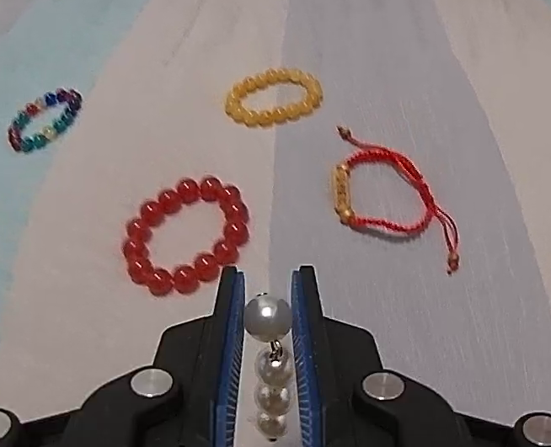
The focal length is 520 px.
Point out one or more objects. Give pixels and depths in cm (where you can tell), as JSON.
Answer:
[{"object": "striped bed", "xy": [511, 81], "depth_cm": 37.1}, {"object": "pearl strand", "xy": [268, 366]}]

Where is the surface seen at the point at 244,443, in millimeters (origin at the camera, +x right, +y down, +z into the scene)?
(-14, 100, 219)

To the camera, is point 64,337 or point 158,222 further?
point 158,222

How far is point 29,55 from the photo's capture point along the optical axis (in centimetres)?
43.6

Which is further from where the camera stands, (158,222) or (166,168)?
(166,168)

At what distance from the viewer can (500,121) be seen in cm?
34.1

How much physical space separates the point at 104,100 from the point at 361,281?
9.56 inches

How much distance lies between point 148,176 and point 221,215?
0.06 m

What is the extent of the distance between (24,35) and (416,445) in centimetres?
53.2

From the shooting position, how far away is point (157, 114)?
36.2 centimetres

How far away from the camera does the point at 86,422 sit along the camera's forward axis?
0.226 feet

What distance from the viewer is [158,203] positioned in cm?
30.0

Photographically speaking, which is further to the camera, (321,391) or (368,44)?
(368,44)

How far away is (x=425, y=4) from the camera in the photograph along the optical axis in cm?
46.1

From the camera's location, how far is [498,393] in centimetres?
22.4

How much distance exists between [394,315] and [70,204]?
20.5 cm

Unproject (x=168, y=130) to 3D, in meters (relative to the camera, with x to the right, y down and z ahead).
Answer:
(-0.074, -0.063, 0.350)

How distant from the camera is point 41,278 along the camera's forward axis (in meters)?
0.28
